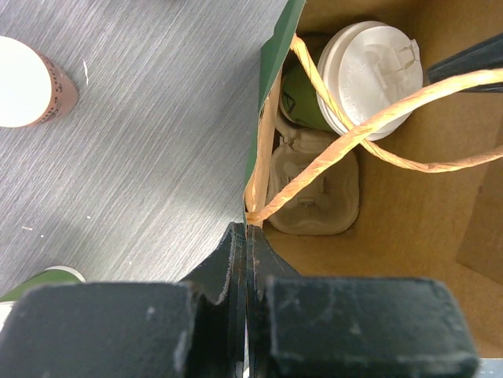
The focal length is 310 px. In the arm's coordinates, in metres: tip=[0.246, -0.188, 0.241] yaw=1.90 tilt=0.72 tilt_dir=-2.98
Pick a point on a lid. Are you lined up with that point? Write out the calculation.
Lid: at (25, 79)
Where the gripper would land if it went straight down: (219, 175)
Error right in the picture ≈ -0.158 m
Error up in the picture ≈ 0.090 m
Picture right, in the arm's axes = (cos(yaw), sin(yaw)) = (cos(1.90), sin(1.90)) = (-0.323, 0.946)
Picture up, in the arm's axes = (-sin(yaw), cos(yaw)) = (-0.946, -0.323)
Move = error right × picture right + error up × picture up = -0.158 × (-0.323, 0.946) + 0.090 × (-0.946, -0.323) = (-0.034, -0.179) m
Target = tip + move = (0.246, -0.188) + (-0.034, -0.179) = (0.212, -0.367) m
Length of the move = √((-0.034)² + (-0.179)²) = 0.182 m
Lined up (within 0.02 m)? 0.182 ≥ 0.02, so no
